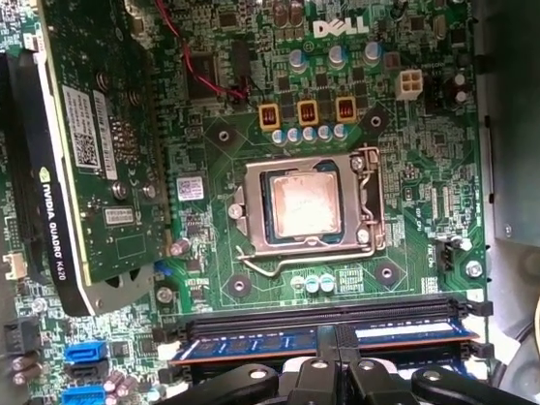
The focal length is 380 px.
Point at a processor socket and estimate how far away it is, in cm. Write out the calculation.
Position in the image: (315, 207)
Edges: (236, 223), (381, 203)
Apparent span = √((381 - 236)² + (223 - 203)²) = 146 px
Real span ≈ 7.3 cm
Distance from the camera = focal length × real span / apparent span = 380 × 7.3 / 146 = 19.0 cm
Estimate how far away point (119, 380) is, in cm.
19.9
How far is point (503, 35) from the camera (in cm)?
17.3
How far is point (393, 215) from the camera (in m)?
0.19
